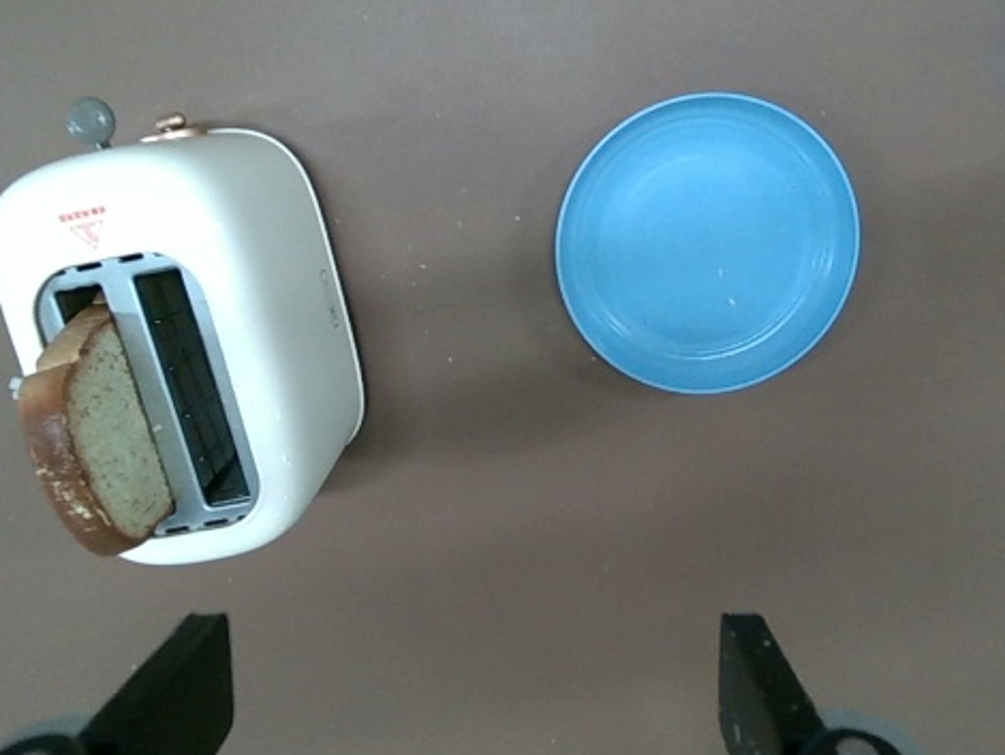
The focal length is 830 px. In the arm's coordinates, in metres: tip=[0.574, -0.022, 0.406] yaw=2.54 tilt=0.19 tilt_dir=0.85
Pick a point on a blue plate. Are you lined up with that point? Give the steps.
Blue plate: at (706, 227)
Where the gripper would land: (528, 239)
Offset right in the image ≈ 0.119 m
Offset up in the image ≈ 0.007 m
Image right, in the arm's axes = (cos(yaw), sin(yaw)) = (cos(2.54), sin(2.54)) = (-0.824, 0.566)
Image up, in the arm's axes = (-sin(yaw), cos(yaw)) = (-0.566, -0.824)
Move = offset right × image right + offset up × image up = 0.119 × (-0.824, 0.566) + 0.007 × (-0.566, -0.824) = (-0.102, 0.062) m
Target = tip + move = (0.574, -0.022) + (-0.102, 0.062) = (0.472, 0.040) m
Length of the move = √((-0.102)² + 0.062²) = 0.119 m
Lined up (within 0.02 m)? 0.119 ≥ 0.02, so no
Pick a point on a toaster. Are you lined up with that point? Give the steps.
Toaster: at (193, 223)
Where the gripper would land: (528, 239)
Offset right in the image ≈ -0.158 m
Offset up in the image ≈ 0.042 m
Image right, in the arm's axes = (cos(yaw), sin(yaw)) = (cos(2.54), sin(2.54)) = (-0.824, 0.566)
Image up, in the arm's axes = (-sin(yaw), cos(yaw)) = (-0.566, -0.824)
Move = offset right × image right + offset up × image up = -0.158 × (-0.824, 0.566) + 0.042 × (-0.566, -0.824) = (0.106, -0.124) m
Target = tip + move = (0.574, -0.022) + (0.106, -0.124) = (0.680, -0.146) m
Length of the move = √(0.106² + (-0.124)²) = 0.163 m
Lined up (within 0.02 m)? 0.163 ≥ 0.02, so no
